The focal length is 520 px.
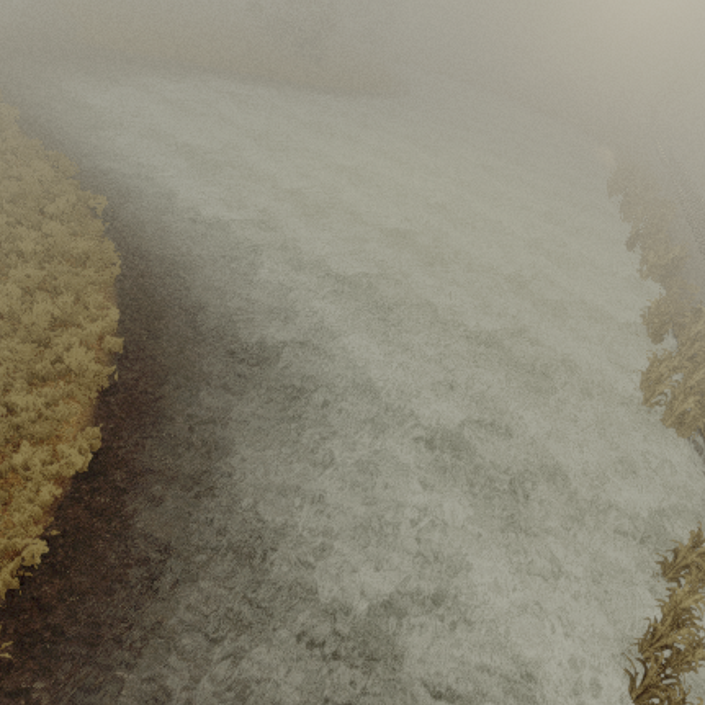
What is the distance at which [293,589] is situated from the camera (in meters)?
8.97

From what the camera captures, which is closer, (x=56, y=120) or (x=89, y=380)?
(x=89, y=380)

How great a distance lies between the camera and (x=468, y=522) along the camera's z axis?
10.7 m

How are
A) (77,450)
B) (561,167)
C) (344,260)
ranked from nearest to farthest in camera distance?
1. (77,450)
2. (344,260)
3. (561,167)

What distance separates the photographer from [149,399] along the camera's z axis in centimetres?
1156

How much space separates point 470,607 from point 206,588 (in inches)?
176

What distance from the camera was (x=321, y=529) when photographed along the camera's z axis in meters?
9.95

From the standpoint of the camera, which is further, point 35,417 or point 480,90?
point 480,90

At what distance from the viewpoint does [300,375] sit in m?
13.2

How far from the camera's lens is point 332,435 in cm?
1183

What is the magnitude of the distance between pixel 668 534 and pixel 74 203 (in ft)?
61.4

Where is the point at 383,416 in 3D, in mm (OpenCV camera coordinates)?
(811, 1517, 12655)

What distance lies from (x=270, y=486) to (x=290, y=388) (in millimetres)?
2863

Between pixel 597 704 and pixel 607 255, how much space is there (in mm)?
21885

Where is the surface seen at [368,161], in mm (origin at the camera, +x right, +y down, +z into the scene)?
(1024, -10603, 28675)

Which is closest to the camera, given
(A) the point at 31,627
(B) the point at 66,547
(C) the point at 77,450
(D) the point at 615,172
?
(A) the point at 31,627

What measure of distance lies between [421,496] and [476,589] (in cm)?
213

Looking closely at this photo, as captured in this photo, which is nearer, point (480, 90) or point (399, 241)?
point (399, 241)

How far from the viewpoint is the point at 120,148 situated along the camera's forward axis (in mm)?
21953

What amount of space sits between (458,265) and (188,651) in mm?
16085

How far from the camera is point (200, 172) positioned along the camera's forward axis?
72.0ft
